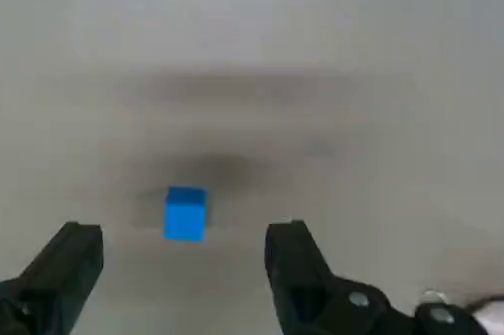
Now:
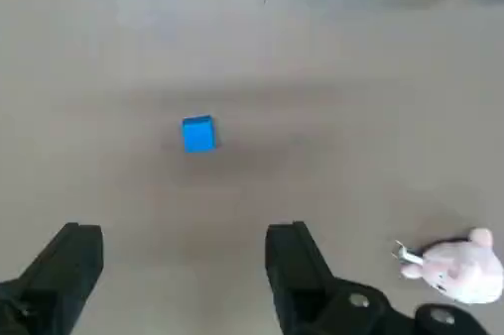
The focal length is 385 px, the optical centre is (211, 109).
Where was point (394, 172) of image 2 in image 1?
[439, 203]
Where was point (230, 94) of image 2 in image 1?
[220, 81]
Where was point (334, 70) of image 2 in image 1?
[370, 56]
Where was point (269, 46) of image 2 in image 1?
[280, 14]
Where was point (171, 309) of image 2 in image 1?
out of view
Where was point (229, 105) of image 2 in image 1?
[218, 96]
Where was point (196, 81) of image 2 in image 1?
[173, 59]
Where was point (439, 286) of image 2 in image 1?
out of view
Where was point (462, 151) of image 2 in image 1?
out of view
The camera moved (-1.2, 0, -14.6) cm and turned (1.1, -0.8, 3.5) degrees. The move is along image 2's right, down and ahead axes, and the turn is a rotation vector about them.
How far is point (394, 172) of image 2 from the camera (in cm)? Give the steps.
Match in image 1: (439, 203)
Lens distortion: small
With the camera's turn undone = (439, 203) rotated by (-1.1, 0.8, -3.5) degrees = (453, 197)
Shift in x = 453 − 394 = 59 px
Pixels from centre = 453 − 211 = 242 px
Depth = (focal length × move right − pixels from centre × move ahead) ÷ shift = (385 × (-1.2) − 242 × (-14.6)) ÷ 59 = (-462 − (-3533.2)) ÷ 59 = 3071.2 ÷ 59 = 52.1 cm
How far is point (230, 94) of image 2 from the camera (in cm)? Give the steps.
Match in image 1: (220, 81)
Lens distortion: small
With the camera's turn undone = (220, 81) rotated by (-1.1, 0.8, -3.5) degrees = (224, 88)
Shift in x = 224 − 230 = -6 px, too small to triangulate
Depth ≈ 48.9 cm
